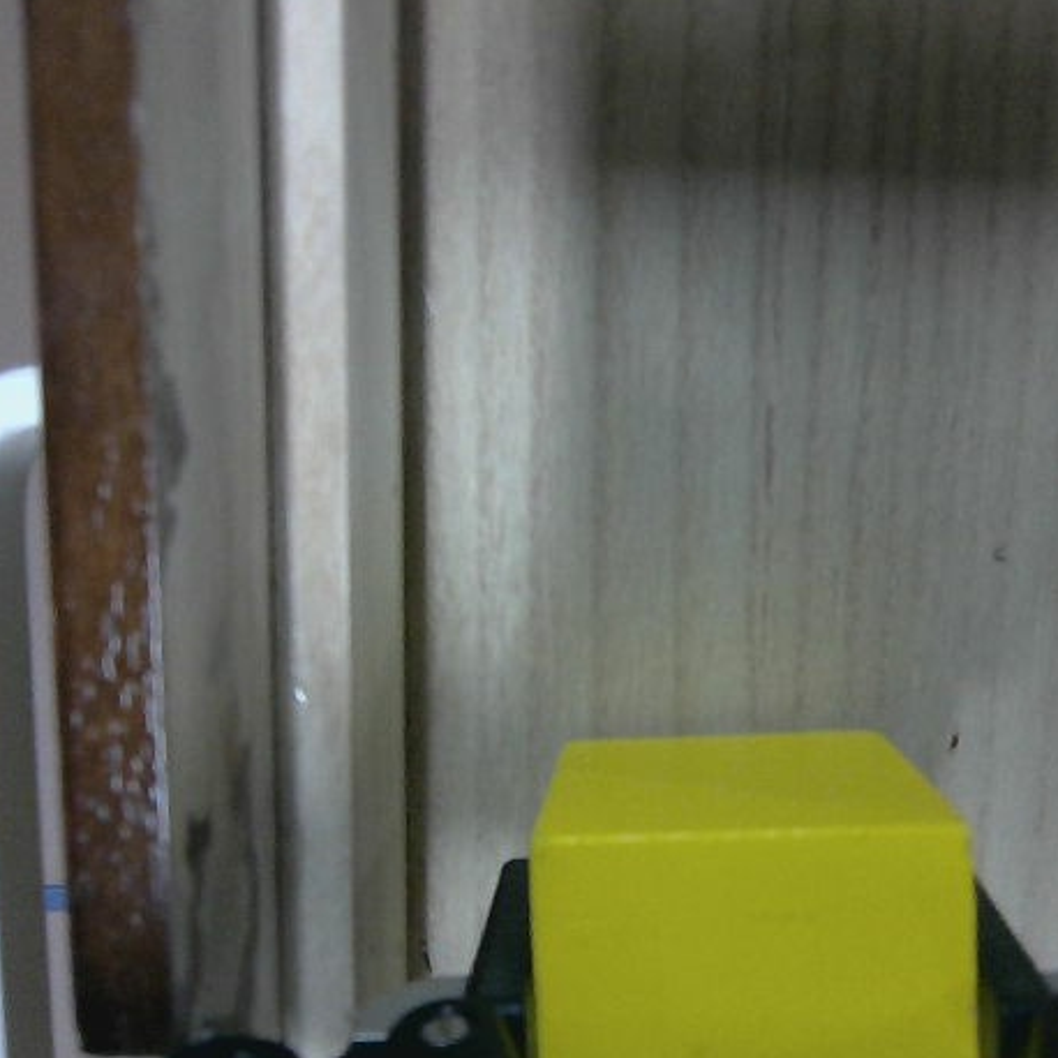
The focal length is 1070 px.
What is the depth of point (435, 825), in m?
0.167
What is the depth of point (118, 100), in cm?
8.7
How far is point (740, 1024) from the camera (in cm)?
12.3
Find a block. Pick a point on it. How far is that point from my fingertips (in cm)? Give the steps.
Where the fingertips would meet: at (733, 917), depth ≈ 16.0 cm
Block: at (754, 899), depth ≈ 12.2 cm
Ahead = object depth − fingertip depth = 12.2 − 16.0 = -3.8 cm
Right of the fingertips ≈ -0.1 cm
Down from the fingertips ≈ -1.6 cm
Distance = √(ahead² + right² + down²) = √((-3.8)² + (-0.1)² + (-1.6)²) = 4.1 cm
